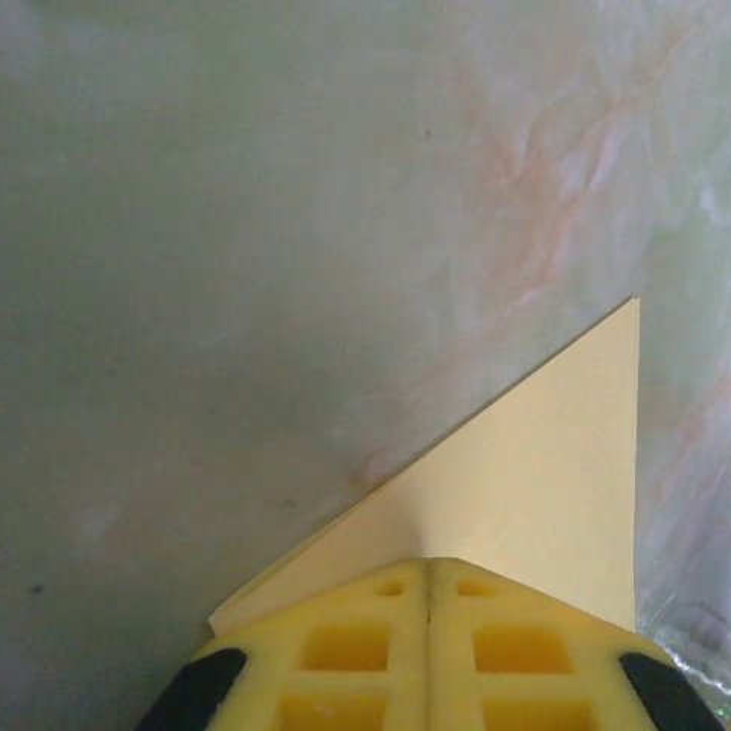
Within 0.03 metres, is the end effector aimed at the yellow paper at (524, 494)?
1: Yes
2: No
1

